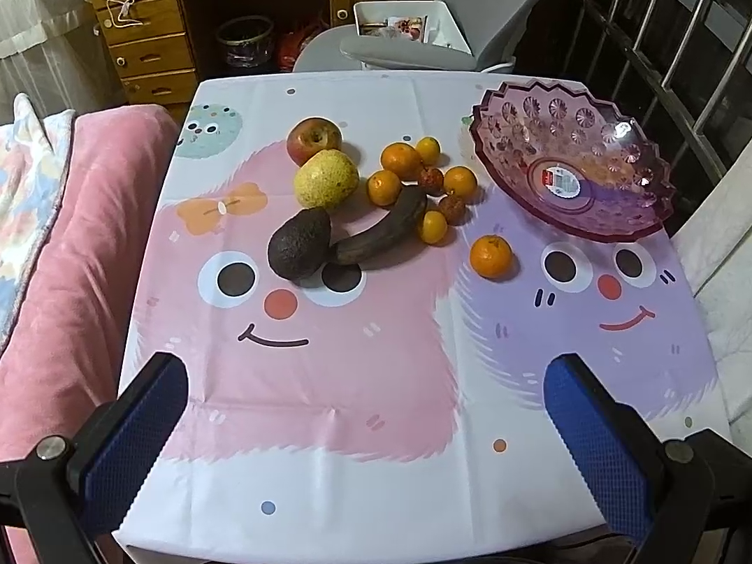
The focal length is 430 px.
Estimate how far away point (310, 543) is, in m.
0.298
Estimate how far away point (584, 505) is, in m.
0.305
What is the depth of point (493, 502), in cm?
31.6
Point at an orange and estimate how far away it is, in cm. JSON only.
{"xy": [489, 256], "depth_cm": 42.6}
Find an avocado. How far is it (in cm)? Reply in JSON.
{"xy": [299, 243], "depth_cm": 40.9}
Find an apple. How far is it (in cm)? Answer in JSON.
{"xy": [314, 135], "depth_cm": 49.6}
